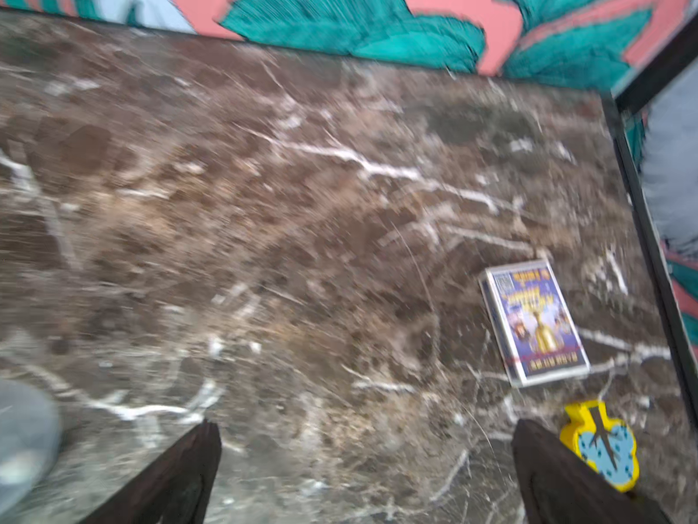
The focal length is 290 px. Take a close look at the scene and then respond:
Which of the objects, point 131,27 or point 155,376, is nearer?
point 155,376

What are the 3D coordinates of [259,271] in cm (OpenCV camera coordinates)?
(-7.7, 0.8, 25.7)

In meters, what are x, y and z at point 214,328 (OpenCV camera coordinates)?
(-0.107, 0.050, 0.239)

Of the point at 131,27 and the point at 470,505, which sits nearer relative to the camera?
the point at 470,505

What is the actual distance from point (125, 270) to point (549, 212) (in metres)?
0.398

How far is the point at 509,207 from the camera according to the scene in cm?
29.3

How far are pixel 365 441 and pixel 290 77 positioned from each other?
35.3cm

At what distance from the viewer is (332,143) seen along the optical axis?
31.1 cm

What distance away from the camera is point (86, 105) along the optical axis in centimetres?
31.1

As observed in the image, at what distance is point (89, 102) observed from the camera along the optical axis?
1.027ft

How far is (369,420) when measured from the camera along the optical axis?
0.718 ft

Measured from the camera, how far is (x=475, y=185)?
30.1cm

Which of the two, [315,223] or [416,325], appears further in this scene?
[315,223]

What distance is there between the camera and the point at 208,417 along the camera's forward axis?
21.6 centimetres

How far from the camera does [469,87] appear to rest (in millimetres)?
353

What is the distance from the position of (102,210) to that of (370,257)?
0.242 m

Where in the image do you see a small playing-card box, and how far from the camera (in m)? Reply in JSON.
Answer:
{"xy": [535, 322], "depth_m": 0.232}

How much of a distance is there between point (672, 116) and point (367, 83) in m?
0.374
